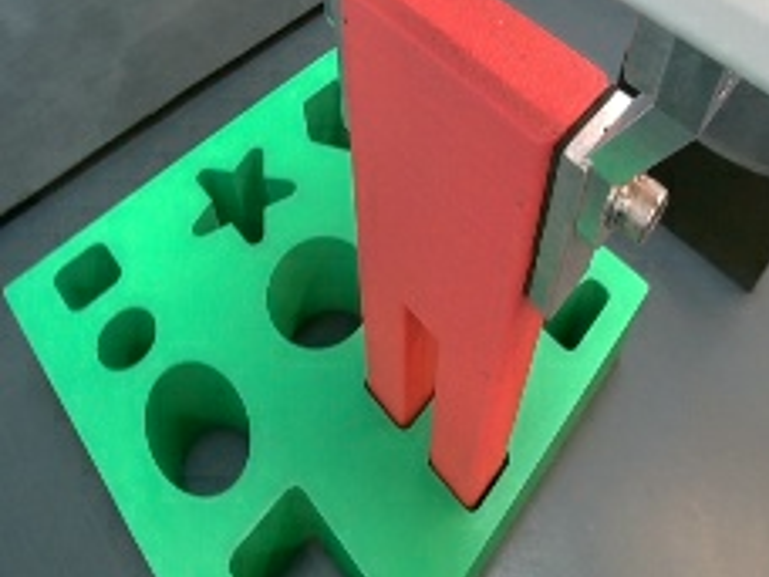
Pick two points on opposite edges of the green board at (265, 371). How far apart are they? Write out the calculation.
Physical size ~ 23.3 cm
Edge pixels: (78, 237), (497, 538)
Size in the image = sqrt((497 - 78)**2 + (538 - 237)**2) = 516 px
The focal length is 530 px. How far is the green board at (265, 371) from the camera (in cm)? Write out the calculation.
Distance = focal length * physical size / size in the image = 530 * 23.3 / 516 = 23.9 cm
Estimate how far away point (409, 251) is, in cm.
15.7
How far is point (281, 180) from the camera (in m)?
0.292
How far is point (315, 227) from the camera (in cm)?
27.6
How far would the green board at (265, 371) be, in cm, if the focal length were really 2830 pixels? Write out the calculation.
Distance = focal length * physical size / size in the image = 2830 * 23.3 / 516 = 127.8 cm
